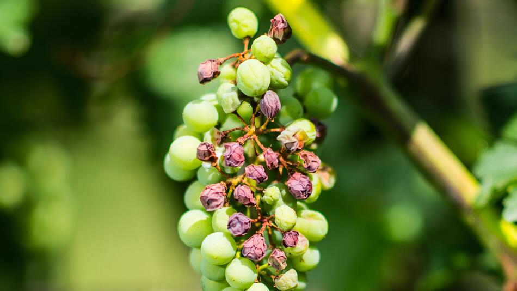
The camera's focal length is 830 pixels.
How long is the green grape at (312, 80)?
It's about 14 millimeters long.
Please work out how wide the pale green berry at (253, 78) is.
Just about 11 millimeters.
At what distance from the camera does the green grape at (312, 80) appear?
Roughly 306 millimeters from the viewpoint.
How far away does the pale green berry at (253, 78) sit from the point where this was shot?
The depth is 261 millimeters.
